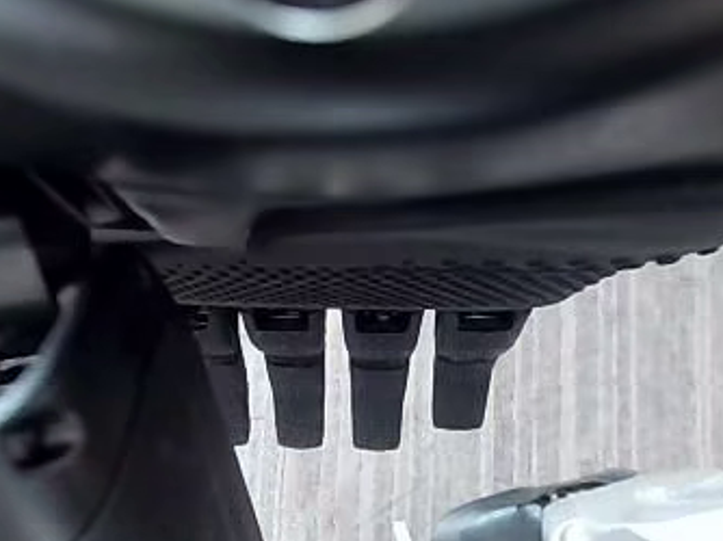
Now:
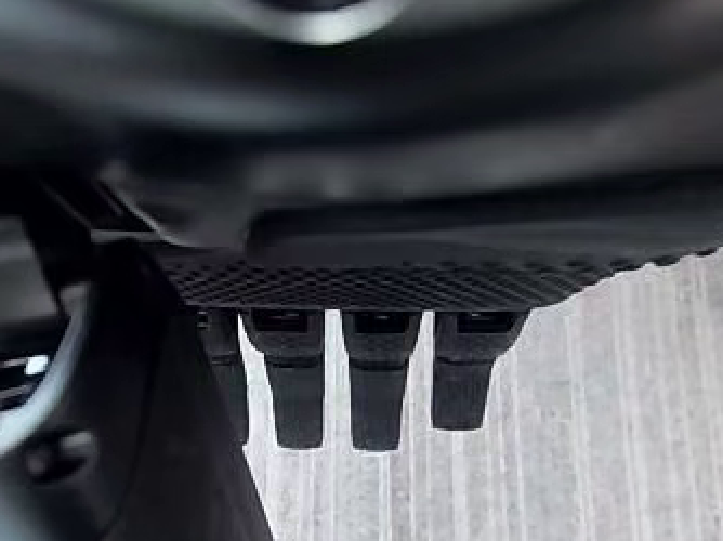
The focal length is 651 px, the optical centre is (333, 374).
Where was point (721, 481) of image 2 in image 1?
out of view
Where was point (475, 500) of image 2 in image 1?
[583, 401]
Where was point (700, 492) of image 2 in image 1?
out of view
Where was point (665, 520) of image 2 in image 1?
out of view
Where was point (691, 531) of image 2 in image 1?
out of view
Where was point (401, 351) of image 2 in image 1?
on the gripper
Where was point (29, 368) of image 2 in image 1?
moved
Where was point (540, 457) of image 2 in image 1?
[655, 358]
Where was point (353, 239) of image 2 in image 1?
on the gripper
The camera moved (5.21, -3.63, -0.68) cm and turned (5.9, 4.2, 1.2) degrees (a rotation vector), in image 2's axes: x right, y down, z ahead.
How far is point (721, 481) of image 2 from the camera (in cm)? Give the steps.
In image 1: out of view, so can't triangulate
Depth by eye ≈ 58.5 cm
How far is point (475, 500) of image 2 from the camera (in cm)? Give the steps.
In image 1: (583, 401)
Lens distortion: small
Without the rotation = (583, 401) rotated by (-5.9, -4.2, -1.2) degrees = (533, 462)
Shift in x = 533 − 475 = 58 px
Pixels from centre = 533 − 333 = 200 px
Depth = (focal length × move right − pixels from centre × move ahead) / shift = (651 × 5.21 − 200 × (-0.68)) / 58 = (3391.71 − (-136)) / 58 = 3527.71 / 58 = 60.8 cm
